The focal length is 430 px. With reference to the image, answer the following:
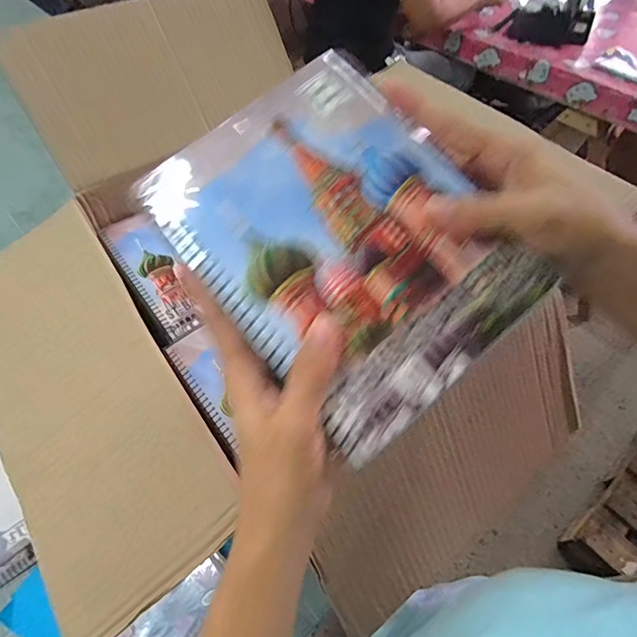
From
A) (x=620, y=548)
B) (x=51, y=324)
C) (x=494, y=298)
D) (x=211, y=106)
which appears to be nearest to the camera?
(x=494, y=298)

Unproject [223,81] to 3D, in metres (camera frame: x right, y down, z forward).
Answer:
(-0.125, -0.310, 0.559)

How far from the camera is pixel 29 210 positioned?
962 mm

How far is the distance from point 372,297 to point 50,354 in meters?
0.331

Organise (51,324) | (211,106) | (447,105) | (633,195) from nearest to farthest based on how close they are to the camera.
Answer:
(51,324), (633,195), (211,106), (447,105)

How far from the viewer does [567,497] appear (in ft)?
5.143

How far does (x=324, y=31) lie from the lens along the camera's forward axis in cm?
164.4

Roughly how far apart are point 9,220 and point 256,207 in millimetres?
960

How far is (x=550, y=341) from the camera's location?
16.44 inches

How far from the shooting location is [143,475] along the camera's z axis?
0.328 meters

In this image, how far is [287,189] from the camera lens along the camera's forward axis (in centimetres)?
24.2

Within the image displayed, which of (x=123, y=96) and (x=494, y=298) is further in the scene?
(x=123, y=96)

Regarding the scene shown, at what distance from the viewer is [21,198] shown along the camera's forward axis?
0.985m

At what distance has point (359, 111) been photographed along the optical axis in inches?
10.01

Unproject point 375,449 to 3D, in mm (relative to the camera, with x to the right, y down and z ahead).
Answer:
(27, 63, 205)

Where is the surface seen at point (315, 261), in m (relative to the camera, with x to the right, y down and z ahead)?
(-0.002, -0.030, 0.230)

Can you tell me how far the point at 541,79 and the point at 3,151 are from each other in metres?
1.649

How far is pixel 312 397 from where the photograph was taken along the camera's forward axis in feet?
0.659

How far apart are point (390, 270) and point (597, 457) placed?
186.8cm

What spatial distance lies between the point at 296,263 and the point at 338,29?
69.01 inches

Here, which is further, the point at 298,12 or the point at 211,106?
the point at 298,12

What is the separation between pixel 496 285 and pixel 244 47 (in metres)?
0.522

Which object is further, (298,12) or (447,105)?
(298,12)
